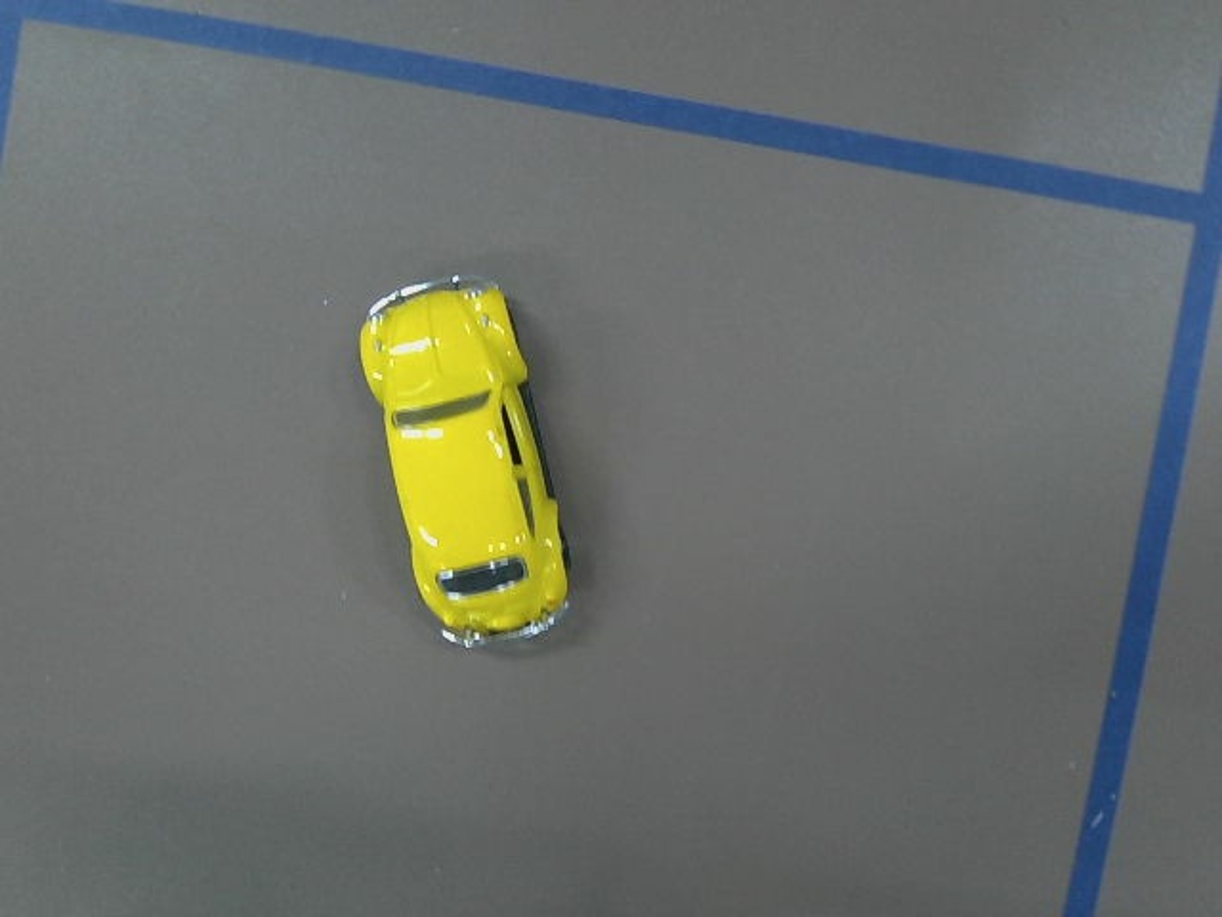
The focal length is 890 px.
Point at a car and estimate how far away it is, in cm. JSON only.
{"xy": [443, 363], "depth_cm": 26.3}
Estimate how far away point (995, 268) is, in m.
0.285
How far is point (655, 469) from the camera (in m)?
0.290
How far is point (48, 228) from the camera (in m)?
0.291
